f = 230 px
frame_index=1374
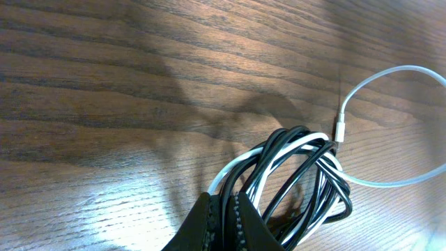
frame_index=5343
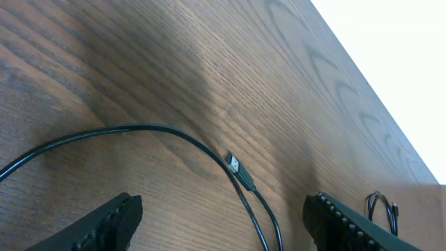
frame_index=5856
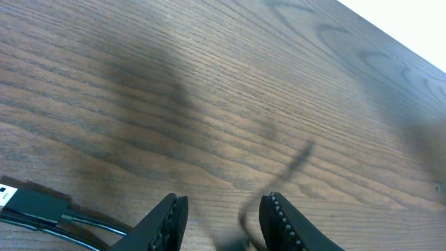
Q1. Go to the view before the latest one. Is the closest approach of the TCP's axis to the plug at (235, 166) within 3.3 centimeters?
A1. No.

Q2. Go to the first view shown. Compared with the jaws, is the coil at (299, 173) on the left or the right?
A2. That's right.

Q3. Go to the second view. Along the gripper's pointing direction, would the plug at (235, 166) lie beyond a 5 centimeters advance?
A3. Yes.

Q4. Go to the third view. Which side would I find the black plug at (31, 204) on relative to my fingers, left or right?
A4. Left, that's it.

